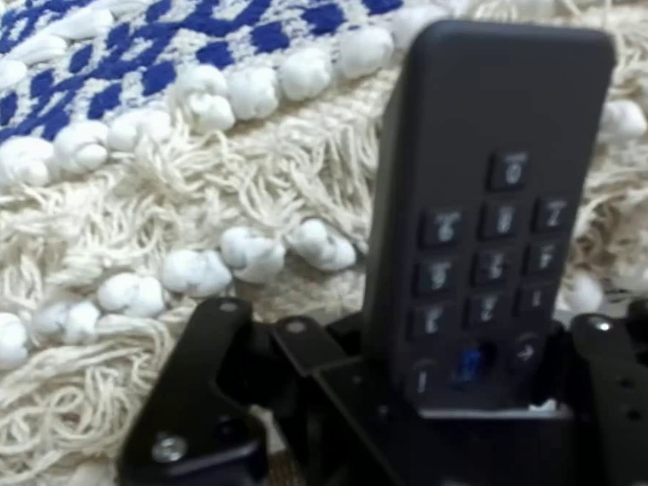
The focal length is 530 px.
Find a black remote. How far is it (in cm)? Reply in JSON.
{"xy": [493, 114], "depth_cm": 9.6}
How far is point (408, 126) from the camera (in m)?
0.095
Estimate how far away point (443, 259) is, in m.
0.105
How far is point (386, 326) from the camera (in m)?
0.110
